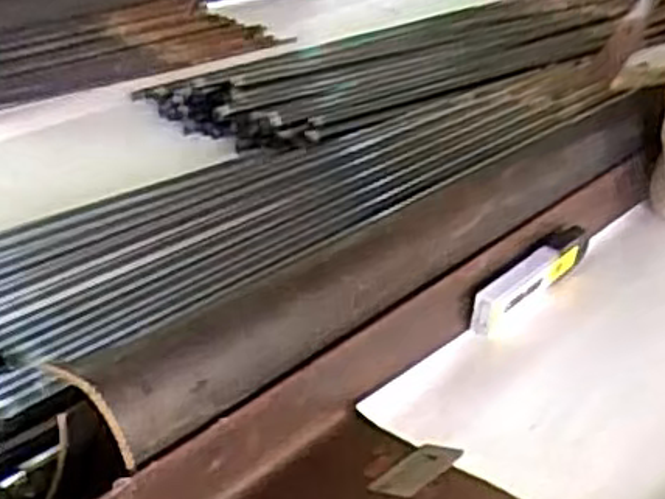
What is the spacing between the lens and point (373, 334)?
1.551 feet

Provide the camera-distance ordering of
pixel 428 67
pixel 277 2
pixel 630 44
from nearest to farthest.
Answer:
pixel 630 44 < pixel 428 67 < pixel 277 2

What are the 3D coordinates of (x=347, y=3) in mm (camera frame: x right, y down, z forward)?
(19, -316, 1263)

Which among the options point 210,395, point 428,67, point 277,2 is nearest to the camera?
point 210,395

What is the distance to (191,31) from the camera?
3.529ft

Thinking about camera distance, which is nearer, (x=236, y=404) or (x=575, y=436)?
(x=236, y=404)

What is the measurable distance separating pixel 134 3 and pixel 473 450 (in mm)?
791

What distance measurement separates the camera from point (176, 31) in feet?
3.54

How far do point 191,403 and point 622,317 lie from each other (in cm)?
28.2

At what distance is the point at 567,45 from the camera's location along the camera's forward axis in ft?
3.47

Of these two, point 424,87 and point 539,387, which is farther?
point 424,87

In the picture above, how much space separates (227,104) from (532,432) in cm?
46.9

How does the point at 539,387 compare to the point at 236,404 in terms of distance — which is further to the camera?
the point at 539,387

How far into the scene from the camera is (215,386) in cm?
40.0

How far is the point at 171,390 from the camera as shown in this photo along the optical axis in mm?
384

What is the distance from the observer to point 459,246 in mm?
534

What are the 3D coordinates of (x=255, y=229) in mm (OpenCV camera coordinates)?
(-67, -17, 839)

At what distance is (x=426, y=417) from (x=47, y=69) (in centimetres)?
64.4

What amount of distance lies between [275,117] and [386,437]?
1.378 feet

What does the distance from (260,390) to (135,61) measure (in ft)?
2.24

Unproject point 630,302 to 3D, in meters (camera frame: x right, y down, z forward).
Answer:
(0.179, 0.032, 0.576)

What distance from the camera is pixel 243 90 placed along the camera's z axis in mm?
844

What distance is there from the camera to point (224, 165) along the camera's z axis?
0.77 m
